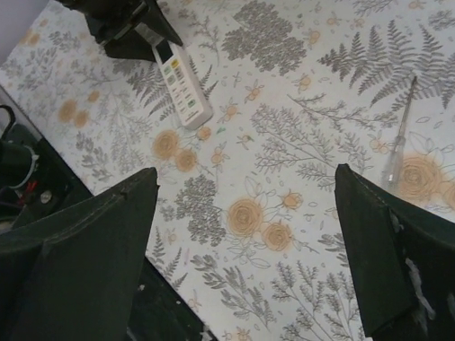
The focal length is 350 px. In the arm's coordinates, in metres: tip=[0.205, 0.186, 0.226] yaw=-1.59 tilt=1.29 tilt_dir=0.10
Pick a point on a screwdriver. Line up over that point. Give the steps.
Screwdriver: pixel (391, 174)
Where the gripper would land: (341, 230)
Error right in the picture ~ 0.051 m
Error up in the picture ~ 0.047 m
Picture right, in the arm's axes = (cos(yaw), sin(yaw)) = (cos(-1.59), sin(-1.59)) = (-0.019, -1.000)
Picture up, in the arm's axes = (-sin(yaw), cos(yaw)) = (1.000, -0.019)
Move = error right * picture right + error up * picture up = 0.051 * (-0.019, -1.000) + 0.047 * (1.000, -0.019) = (0.046, -0.052) m
Goal = tip + move = (0.205, 0.186) + (0.046, -0.052) = (0.251, 0.134) m
Length of the move = sqrt(0.046**2 + (-0.052)**2) = 0.069 m
Lined up before the move (within 0.02 m)? 0.069 >= 0.02, so no
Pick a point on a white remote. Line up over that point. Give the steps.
White remote: pixel (193, 109)
Where the gripper would land: (341, 230)
Error right in the picture ~ -0.160 m
Error up in the picture ~ 0.148 m
Picture right, in the arm's axes = (cos(yaw), sin(yaw)) = (cos(-1.59), sin(-1.59)) = (-0.019, -1.000)
Picture up, in the arm's axes = (-sin(yaw), cos(yaw)) = (1.000, -0.019)
Move = error right * picture right + error up * picture up = -0.160 * (-0.019, -1.000) + 0.148 * (1.000, -0.019) = (0.151, 0.157) m
Goal = tip + move = (0.205, 0.186) + (0.151, 0.157) = (0.356, 0.343) m
Length of the move = sqrt(0.151**2 + 0.157**2) = 0.218 m
Lined up before the move (within 0.02 m)? 0.218 >= 0.02, so no
